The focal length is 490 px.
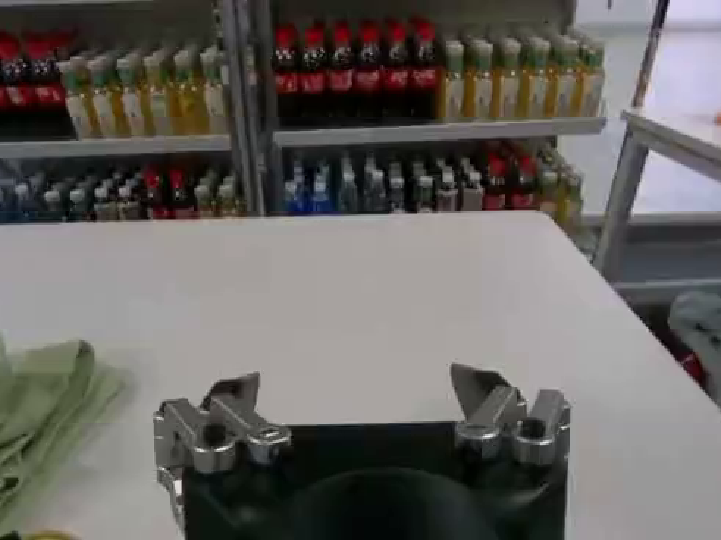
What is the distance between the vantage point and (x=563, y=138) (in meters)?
1.784

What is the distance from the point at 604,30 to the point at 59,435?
1.886 metres

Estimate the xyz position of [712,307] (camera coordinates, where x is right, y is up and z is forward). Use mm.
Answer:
(891, -95, 1242)

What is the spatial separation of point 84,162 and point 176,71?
1.687 feet

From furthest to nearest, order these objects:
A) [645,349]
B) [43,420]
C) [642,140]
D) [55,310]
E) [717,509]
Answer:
[642,140] > [55,310] > [645,349] > [43,420] > [717,509]

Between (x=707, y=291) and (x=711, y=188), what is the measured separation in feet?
3.494

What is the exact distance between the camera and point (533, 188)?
1.389 m

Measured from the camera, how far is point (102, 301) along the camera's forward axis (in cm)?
48.3

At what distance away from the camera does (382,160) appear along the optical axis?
4.989ft

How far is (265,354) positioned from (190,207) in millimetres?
1079

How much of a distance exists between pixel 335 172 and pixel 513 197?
20.60 inches

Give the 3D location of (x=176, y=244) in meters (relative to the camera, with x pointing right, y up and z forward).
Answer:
(-0.225, 0.031, 0.590)

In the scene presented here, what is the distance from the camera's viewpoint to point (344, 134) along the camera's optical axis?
4.227 feet

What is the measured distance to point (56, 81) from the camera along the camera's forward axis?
1228 mm

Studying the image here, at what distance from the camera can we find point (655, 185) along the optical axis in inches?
83.75

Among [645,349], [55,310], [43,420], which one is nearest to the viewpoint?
[43,420]

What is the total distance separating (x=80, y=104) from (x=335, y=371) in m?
1.224

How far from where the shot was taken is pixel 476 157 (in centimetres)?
149.9

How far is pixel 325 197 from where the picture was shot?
137.5cm

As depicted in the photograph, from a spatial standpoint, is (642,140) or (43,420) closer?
(43,420)

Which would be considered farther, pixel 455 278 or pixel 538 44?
pixel 538 44

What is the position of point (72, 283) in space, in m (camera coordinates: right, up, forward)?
(-0.310, -0.015, 0.512)

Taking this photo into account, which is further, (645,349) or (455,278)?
(455,278)
